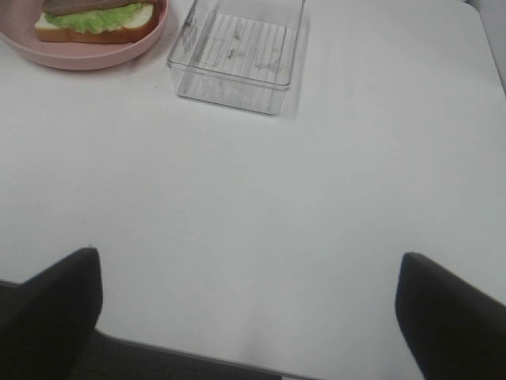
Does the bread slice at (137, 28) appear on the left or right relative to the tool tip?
Left

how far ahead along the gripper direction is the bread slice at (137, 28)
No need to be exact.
16 in

